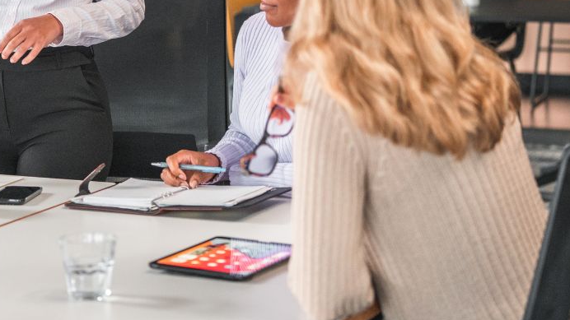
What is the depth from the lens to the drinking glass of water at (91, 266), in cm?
186.2
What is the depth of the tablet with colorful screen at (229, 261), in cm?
204.3
